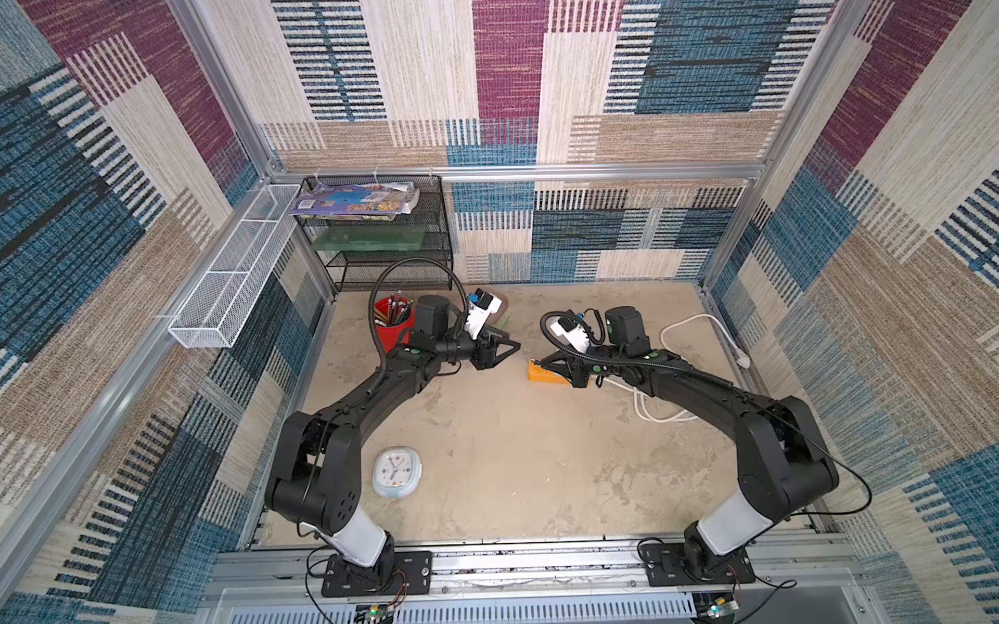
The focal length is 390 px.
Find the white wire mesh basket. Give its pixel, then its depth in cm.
(207, 318), 70.6 cm
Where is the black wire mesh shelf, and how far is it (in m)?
(412, 249), 0.951 m
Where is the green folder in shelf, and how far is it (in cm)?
(335, 237), 100.8 cm
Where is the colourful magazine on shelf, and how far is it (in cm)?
(383, 201), 83.0 cm
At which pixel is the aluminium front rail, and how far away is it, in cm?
(789, 582), 70.3 cm
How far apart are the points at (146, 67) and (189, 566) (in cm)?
84.8
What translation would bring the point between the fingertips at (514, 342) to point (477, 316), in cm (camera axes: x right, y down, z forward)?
-7.1, -5.2, -7.7
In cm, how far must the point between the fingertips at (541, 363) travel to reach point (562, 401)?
17.9
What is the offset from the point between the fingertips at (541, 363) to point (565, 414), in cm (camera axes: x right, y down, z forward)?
6.9, 13.4, 10.9
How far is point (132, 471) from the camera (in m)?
0.60
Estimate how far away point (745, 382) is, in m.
1.06
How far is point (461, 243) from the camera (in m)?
1.15
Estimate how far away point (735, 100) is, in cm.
85.3
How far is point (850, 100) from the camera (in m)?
0.74
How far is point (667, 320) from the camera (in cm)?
113.8
